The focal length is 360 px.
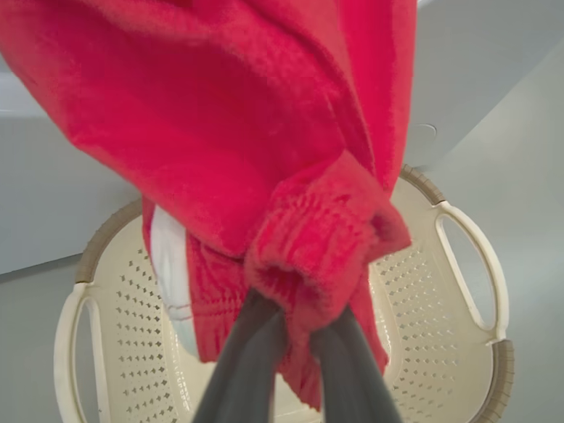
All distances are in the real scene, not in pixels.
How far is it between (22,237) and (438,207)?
1.007 feet

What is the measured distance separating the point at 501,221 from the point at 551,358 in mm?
163

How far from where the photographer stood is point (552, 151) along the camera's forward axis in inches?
20.33

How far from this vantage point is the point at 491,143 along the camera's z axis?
1.656 feet

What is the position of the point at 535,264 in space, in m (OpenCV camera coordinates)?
(0.314, 0.067, 0.432)

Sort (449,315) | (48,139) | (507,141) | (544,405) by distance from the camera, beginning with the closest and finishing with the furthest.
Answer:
(48,139), (449,315), (544,405), (507,141)

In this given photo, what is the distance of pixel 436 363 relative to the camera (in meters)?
0.279

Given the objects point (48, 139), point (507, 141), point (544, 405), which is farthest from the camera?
point (507, 141)

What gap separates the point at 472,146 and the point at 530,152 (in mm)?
98

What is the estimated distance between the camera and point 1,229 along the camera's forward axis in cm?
24.2

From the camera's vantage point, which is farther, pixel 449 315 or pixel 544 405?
pixel 544 405

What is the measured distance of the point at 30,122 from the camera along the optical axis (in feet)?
0.552

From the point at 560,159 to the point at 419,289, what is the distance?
40.4 cm

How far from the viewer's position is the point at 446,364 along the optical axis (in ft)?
0.878

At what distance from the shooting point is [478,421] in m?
0.223

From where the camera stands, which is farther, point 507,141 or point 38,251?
point 507,141

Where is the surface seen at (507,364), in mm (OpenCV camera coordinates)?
(142, 97, 223)

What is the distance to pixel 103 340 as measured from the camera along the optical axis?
0.266 meters

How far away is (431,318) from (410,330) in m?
0.030

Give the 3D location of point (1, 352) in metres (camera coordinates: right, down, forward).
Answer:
(-0.259, 0.130, 0.329)

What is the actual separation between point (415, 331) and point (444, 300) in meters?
0.047

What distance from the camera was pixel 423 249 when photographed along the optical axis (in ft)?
0.908
